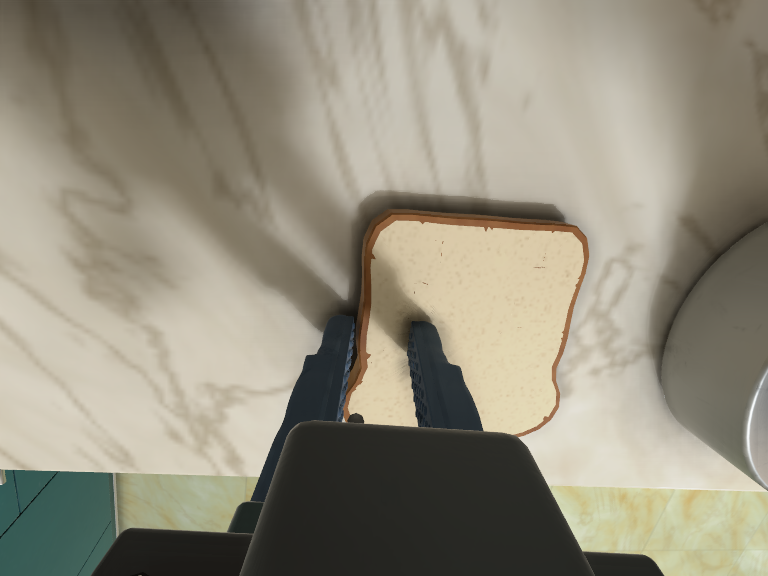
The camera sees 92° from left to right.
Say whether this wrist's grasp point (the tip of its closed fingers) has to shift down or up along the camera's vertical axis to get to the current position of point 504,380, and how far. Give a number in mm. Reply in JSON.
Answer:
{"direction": "down", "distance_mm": 23}

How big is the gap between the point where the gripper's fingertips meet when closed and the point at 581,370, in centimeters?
11.5

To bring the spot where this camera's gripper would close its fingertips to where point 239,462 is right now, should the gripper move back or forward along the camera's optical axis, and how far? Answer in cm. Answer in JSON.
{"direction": "forward", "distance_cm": 2.2}

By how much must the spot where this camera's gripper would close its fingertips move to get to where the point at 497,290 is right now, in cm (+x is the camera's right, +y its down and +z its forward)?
(5.1, -2.0, -0.5)

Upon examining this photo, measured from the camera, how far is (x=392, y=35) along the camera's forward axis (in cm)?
13.7

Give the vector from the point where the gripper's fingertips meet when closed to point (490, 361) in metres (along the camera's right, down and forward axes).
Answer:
(0.051, 0.013, 0.007)

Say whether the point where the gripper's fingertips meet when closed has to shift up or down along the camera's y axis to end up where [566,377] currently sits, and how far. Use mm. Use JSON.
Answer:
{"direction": "down", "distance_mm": 27}

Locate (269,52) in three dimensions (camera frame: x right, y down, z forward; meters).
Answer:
(-0.041, -0.085, 0.134)

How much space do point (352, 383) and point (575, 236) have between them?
0.385 ft

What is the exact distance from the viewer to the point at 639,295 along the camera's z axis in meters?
0.189

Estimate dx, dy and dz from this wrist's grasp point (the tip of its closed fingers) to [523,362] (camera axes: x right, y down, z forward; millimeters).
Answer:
(68, 14, 9)

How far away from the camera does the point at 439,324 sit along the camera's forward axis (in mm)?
166

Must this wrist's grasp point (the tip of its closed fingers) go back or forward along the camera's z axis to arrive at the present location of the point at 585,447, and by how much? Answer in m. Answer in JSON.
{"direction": "forward", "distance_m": 0.051}

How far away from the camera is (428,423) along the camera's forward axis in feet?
0.343

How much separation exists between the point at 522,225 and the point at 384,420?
0.356 feet

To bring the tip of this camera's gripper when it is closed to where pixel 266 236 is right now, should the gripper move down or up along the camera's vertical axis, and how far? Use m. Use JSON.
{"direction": "up", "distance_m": 0.043}

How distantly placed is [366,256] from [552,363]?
0.106 metres

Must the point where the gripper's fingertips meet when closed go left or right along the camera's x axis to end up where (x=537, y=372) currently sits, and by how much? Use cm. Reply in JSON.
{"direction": "right", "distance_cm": 7.6}

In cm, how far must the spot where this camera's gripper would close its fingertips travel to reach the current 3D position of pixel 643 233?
13.5

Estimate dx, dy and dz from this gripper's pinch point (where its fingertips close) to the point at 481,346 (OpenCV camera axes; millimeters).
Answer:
(46, 6, 3)
